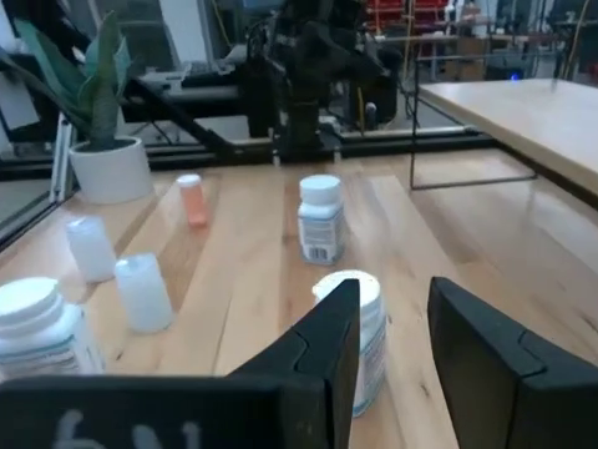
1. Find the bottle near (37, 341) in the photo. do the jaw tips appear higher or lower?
Higher.
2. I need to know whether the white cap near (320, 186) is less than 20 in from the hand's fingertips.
Yes.
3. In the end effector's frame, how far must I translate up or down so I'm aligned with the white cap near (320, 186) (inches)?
1.8 down
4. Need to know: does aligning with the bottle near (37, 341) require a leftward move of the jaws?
Yes.
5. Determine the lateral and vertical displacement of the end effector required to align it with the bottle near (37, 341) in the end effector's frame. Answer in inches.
8.1 left, 3.7 down
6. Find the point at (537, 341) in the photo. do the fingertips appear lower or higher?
Higher.
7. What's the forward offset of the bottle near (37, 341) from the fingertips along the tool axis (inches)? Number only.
4.3
